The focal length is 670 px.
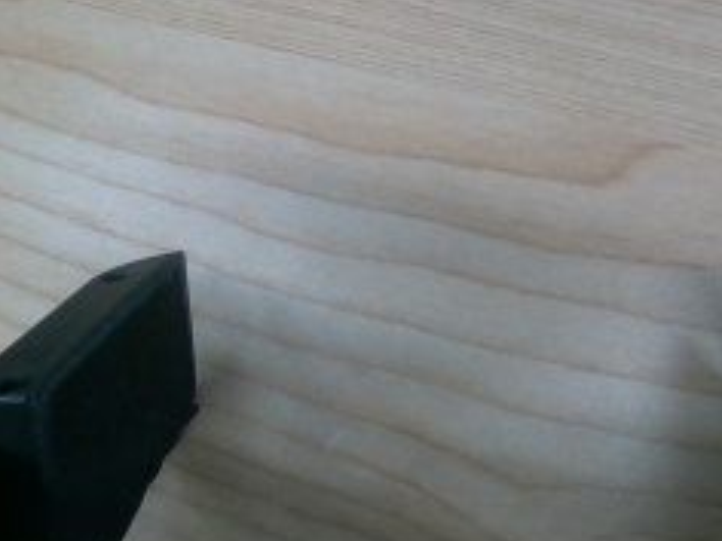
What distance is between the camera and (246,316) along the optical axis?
0.352 feet

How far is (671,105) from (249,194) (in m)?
0.08

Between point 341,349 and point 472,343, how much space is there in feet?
0.07

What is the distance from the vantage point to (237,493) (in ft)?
0.31

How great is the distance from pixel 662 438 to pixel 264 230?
0.07 meters

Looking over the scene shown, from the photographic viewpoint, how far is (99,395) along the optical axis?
6.8 centimetres

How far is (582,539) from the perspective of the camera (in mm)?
89

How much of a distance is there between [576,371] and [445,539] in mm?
32

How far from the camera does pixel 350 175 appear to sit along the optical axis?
119 mm

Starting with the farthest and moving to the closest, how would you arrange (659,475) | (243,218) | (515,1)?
(515,1) → (243,218) → (659,475)

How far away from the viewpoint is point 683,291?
0.344ft

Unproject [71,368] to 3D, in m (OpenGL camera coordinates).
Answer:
(-0.027, -0.009, -0.064)

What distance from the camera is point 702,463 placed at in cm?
9.3

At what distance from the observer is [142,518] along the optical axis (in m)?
0.10

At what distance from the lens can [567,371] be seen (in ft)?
0.33

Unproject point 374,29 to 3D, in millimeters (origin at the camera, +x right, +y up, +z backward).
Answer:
(3, 49, -135)

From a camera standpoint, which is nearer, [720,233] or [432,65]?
[720,233]

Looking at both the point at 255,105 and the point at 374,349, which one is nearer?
the point at 374,349

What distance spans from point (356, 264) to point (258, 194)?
23 mm

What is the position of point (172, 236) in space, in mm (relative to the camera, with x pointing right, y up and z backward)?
(-32, 6, -115)

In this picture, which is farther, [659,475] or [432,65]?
[432,65]

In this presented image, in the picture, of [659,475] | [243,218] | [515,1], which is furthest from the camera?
[515,1]

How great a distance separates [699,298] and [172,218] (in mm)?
89
